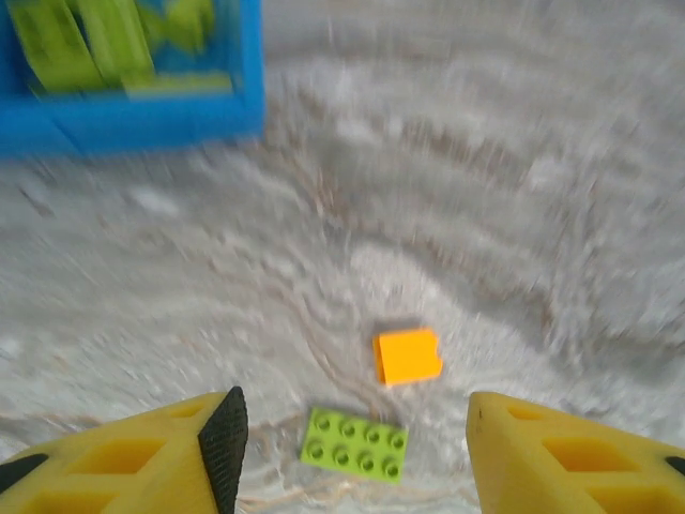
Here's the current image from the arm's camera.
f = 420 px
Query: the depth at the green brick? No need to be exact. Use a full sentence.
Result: In camera coordinates, the green brick has a depth of 25 cm.
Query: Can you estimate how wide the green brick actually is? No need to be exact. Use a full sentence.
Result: Width-wise, the green brick comes in at 3 cm.
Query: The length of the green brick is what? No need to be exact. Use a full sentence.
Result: The span of the green brick along its longest direction is 6 cm.
